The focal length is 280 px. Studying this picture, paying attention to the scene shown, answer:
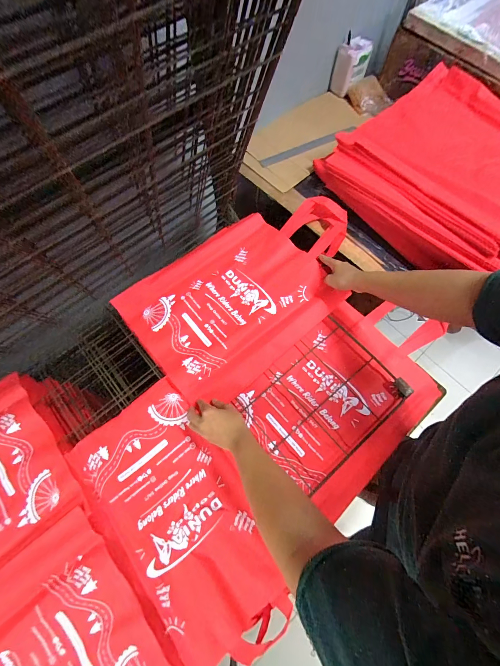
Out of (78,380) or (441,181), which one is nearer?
(441,181)

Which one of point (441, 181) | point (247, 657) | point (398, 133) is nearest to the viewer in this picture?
point (247, 657)

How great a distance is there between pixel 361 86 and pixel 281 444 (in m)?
1.065

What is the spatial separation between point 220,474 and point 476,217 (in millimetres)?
771

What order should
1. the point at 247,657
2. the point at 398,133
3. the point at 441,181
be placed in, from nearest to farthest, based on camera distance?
the point at 247,657 → the point at 441,181 → the point at 398,133

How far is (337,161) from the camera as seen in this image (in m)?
0.688

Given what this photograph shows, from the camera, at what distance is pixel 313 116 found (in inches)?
39.61

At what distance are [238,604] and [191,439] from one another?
0.950 ft

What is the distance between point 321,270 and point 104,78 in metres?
0.527

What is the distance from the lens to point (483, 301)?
0.354 meters

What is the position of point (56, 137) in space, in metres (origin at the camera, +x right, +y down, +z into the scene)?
(-0.327, -0.330, 0.471)

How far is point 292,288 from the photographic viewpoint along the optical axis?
26.39 inches

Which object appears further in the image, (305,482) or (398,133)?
(398,133)

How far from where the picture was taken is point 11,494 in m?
0.544

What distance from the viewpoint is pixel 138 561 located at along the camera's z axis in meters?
0.496

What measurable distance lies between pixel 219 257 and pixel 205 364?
0.949 ft

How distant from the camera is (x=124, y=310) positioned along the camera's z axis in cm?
67.0

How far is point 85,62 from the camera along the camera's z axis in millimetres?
390

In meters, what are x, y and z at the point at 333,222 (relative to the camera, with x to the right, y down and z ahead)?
(0.210, -0.276, 0.697)

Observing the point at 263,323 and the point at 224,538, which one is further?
the point at 263,323

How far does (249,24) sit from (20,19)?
0.971ft

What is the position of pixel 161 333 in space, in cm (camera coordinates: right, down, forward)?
(-20.8, 0.2, 65.3)

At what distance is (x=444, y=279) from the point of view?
432 mm
